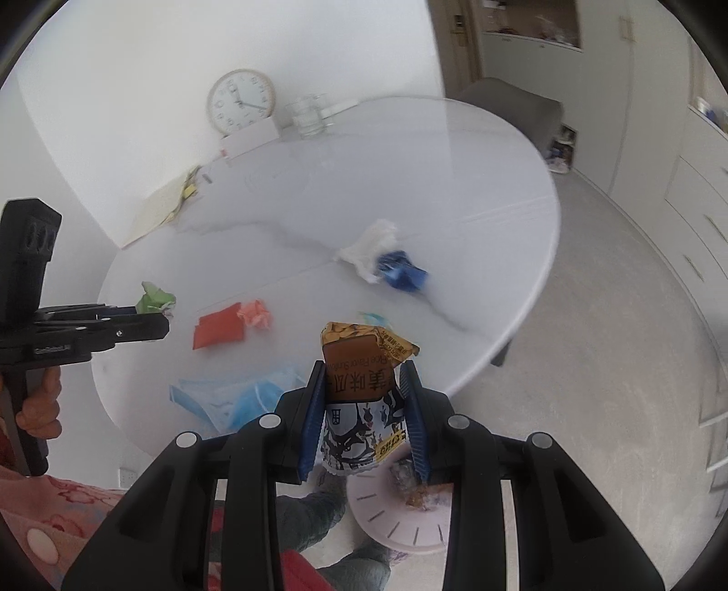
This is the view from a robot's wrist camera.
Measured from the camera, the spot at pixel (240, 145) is 78 centimeters away.
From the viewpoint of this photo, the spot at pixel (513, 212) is 35 centimeters away.
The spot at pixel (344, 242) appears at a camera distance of 39 centimeters.
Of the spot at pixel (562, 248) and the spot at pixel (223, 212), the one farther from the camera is the spot at pixel (562, 248).
